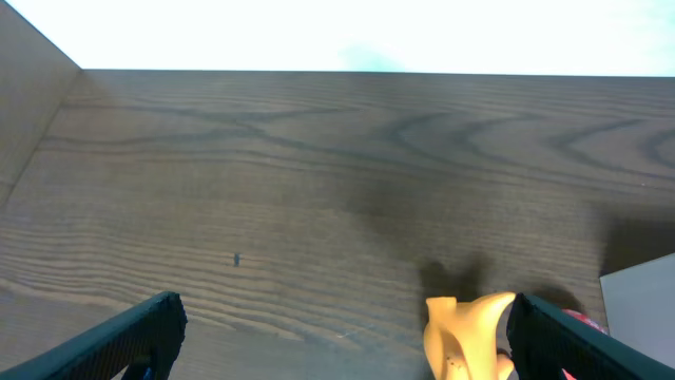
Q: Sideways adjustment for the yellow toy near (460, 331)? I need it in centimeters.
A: right: 9.8cm
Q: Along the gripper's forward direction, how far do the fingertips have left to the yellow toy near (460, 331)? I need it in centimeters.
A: 12.7cm
